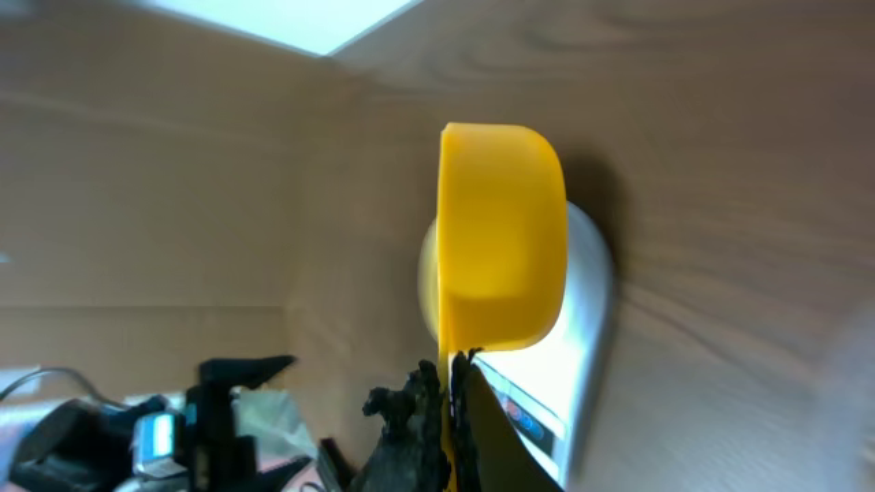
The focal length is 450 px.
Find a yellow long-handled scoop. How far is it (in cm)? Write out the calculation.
Location: (502, 220)
Edges: (501, 126), (501, 349)
Apparent span = 349 − 126 = 223 px
Real span ≈ 5.8 cm
Depth = focal length × real span ÷ apparent span = 450 × 5.8 ÷ 223 = 11.7 cm
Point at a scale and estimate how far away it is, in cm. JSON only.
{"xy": [542, 375], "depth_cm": 35.1}
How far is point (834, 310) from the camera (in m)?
0.22
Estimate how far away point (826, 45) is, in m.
0.23
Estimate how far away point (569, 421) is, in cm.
32.7
